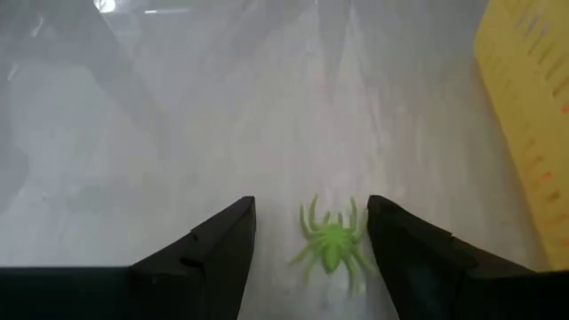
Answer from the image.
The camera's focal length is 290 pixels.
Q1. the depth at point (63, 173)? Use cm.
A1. 13.0 centimeters.

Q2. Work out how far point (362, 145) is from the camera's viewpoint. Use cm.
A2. 12.6 centimeters.

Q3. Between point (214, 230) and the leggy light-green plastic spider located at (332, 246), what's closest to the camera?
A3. Point (214, 230).

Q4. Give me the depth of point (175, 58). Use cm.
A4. 15.6 centimeters.

